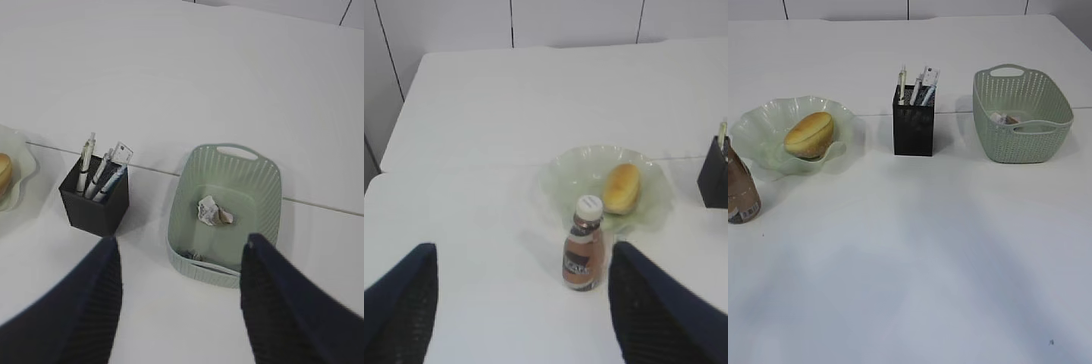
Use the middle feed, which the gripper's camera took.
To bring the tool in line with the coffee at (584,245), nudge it right.
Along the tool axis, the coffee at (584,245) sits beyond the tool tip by 324 millimetres.
